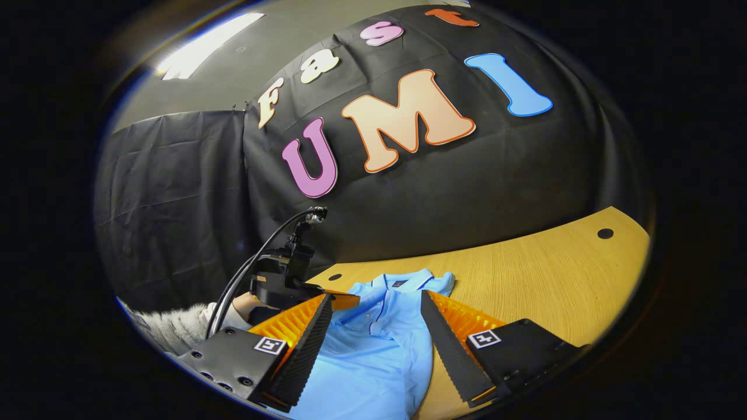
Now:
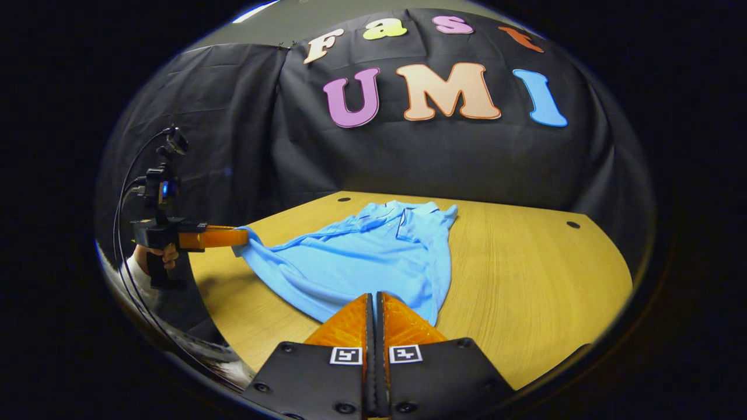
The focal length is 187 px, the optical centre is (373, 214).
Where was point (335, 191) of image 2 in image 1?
[329, 266]
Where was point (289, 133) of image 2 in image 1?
[269, 211]
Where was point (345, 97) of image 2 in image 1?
[303, 161]
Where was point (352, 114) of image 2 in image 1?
[315, 181]
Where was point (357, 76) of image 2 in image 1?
[305, 133]
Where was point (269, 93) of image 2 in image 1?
[237, 169]
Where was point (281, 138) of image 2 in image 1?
[264, 218]
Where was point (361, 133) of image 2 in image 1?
[331, 202]
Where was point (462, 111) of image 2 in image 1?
[428, 138]
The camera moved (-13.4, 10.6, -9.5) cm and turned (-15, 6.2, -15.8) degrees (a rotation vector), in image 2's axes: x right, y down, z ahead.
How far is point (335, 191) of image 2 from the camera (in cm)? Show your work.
Same point in image 1: (329, 266)
Lens distortion: too large to triangulate
Estimated depth ≈ 90.6 cm
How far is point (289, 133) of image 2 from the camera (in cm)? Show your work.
Same point in image 1: (269, 211)
Lens distortion: too large to triangulate
Estimated depth ≈ 87.4 cm
